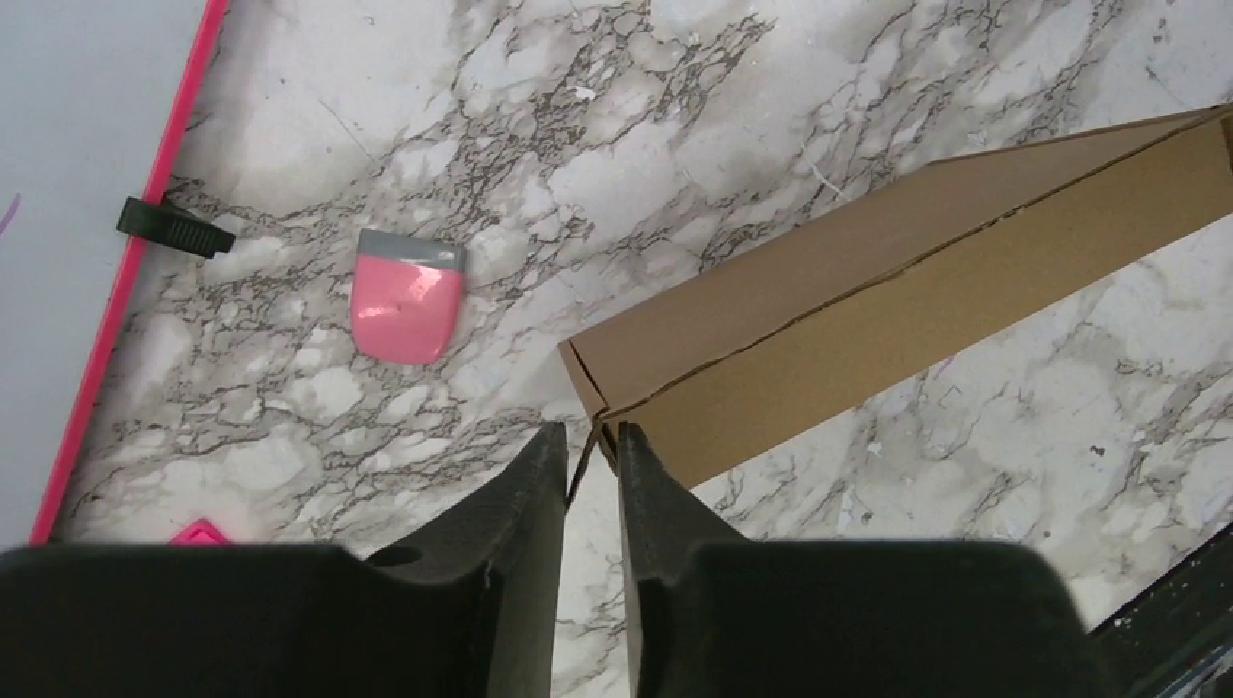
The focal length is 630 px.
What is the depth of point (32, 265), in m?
0.21
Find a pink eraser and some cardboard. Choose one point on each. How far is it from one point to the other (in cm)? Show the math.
Pink eraser: pixel (409, 284), depth ≈ 25.5 cm
Cardboard: pixel (785, 335), depth ≈ 16.5 cm
Difference in the image plane ≈ 13.1 cm
Depth difference = 25.5 - 16.5 = 9.0 cm
Distance = sqrt(difference in the image plane^2 + depth difference^2) = sqrt(13.1^2 + 9.0^2) = 15.9 cm
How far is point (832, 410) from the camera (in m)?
0.17
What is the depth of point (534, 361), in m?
0.29
